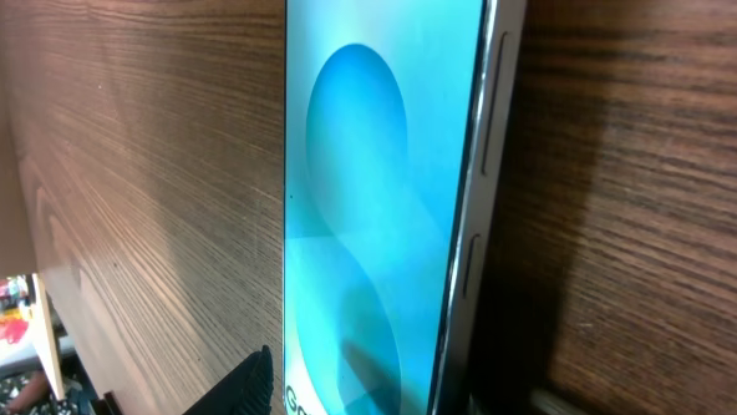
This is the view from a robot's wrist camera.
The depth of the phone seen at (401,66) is 7 cm.
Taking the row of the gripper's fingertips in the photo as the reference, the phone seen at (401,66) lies above it.
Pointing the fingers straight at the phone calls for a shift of 1 cm right and 7 cm up.
